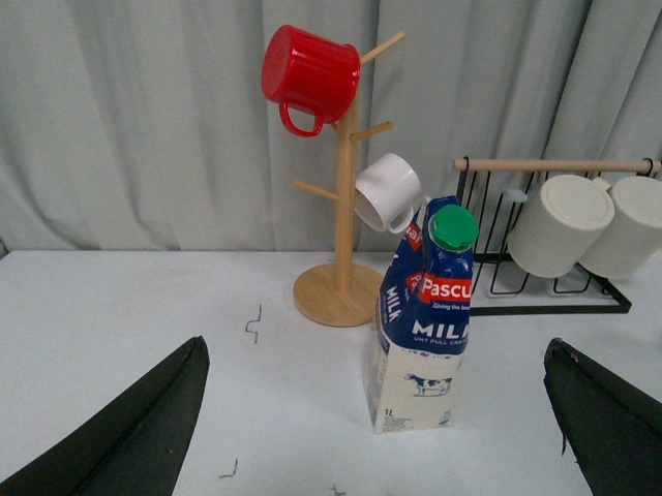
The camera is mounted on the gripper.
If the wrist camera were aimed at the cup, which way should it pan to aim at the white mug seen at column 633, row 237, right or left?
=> Right.
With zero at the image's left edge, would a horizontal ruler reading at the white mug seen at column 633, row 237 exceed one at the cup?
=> Yes.
